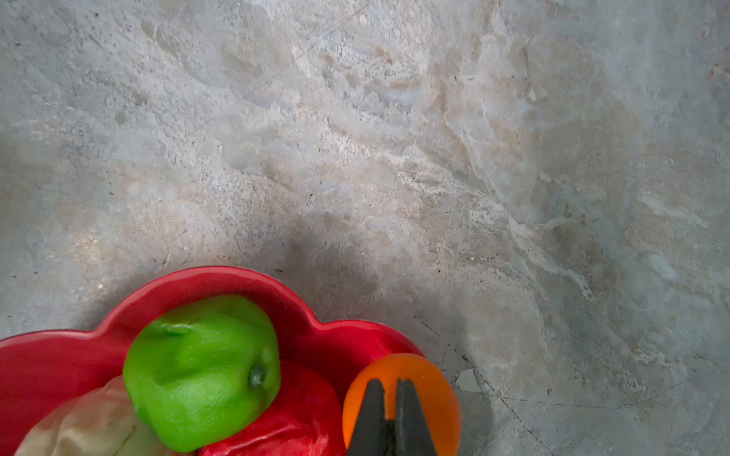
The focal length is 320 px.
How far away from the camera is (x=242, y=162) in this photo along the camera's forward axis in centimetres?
18.6

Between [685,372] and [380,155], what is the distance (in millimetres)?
308

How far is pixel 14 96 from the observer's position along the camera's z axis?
0.548 ft

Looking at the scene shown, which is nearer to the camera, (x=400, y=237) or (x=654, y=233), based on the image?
(x=400, y=237)

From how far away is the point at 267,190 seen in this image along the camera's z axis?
0.19 m

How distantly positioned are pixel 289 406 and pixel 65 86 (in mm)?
183

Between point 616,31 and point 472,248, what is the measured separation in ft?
0.61

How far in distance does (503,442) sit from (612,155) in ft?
0.70

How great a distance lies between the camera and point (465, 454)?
224 millimetres

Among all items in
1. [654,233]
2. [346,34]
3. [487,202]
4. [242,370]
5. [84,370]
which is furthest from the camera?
[654,233]

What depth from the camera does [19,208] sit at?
172mm

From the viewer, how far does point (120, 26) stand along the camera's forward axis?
171 millimetres

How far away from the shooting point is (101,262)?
0.18 meters

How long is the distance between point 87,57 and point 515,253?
26.9 cm

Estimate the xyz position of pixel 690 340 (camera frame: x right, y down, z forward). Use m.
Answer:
(0.274, 0.089, 0.252)

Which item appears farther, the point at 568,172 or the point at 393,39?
the point at 568,172

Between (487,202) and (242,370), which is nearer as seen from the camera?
(242,370)

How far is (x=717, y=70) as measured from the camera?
9.24 inches

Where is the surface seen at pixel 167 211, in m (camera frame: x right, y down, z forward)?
(-0.106, -0.009, 0.182)

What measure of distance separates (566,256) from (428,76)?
0.512 ft

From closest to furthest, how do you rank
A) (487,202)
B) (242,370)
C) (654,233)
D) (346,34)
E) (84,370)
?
1. (242,370)
2. (84,370)
3. (346,34)
4. (487,202)
5. (654,233)

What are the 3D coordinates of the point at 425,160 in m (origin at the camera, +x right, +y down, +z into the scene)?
(0.040, -0.041, 0.202)

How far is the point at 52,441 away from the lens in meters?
0.14
